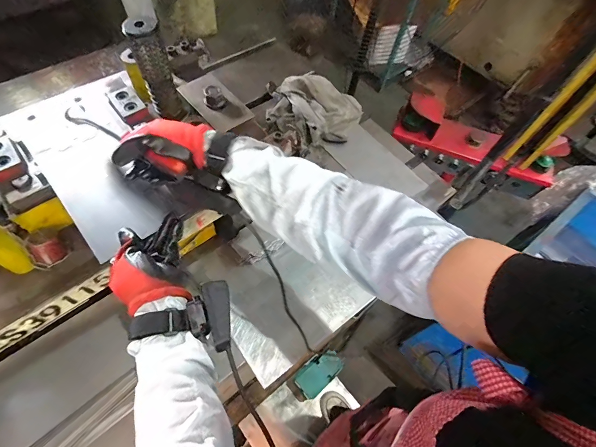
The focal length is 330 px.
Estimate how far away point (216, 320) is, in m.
0.338
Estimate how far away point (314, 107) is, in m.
0.765
